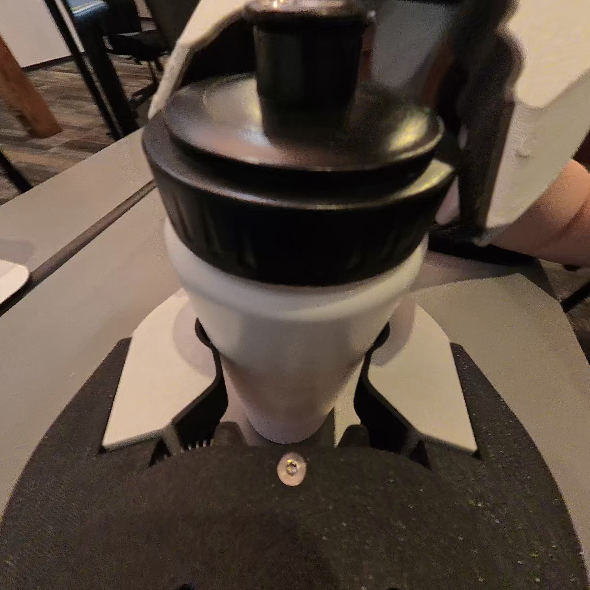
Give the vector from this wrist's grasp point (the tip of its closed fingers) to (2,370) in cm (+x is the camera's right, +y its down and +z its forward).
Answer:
(-25.7, 7.5, 7.4)

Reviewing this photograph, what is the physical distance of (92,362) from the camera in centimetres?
22.5

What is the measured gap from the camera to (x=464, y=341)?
254mm

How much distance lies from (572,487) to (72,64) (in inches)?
239.45

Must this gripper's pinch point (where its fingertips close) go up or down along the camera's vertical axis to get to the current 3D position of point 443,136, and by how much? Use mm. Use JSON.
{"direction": "up", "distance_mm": 23}

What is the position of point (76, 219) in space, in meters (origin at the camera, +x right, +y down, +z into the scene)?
(-0.310, -0.107, 0.351)

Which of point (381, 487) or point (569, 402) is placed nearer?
point (381, 487)

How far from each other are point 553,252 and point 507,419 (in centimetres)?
35.5

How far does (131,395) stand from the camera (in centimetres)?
6.7

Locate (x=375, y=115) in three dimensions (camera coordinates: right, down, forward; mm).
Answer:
(14, -32, 44)

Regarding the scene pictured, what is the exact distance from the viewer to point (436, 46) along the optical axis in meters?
0.093

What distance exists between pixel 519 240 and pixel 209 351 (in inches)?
14.65

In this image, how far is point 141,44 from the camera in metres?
2.077

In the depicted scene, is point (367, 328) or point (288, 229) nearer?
point (288, 229)

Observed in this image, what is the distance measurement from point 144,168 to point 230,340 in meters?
0.514

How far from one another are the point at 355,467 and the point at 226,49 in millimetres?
107

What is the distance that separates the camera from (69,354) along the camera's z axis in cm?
22.9

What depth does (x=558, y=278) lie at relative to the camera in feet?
4.257

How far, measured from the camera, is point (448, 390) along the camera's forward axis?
0.070 m

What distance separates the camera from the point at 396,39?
96mm

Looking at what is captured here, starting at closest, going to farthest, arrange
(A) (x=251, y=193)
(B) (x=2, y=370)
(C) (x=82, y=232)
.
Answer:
1. (A) (x=251, y=193)
2. (B) (x=2, y=370)
3. (C) (x=82, y=232)

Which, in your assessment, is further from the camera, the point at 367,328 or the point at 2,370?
the point at 2,370

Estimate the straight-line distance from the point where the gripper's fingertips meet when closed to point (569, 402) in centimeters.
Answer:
27.7

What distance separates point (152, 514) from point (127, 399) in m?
0.032

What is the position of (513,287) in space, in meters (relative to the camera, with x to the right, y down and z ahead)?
(0.269, -0.010, 0.304)

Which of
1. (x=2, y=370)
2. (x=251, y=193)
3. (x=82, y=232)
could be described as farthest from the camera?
(x=82, y=232)

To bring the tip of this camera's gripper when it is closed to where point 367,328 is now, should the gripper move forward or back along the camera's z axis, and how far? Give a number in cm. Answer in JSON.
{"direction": "back", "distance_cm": 8.3}
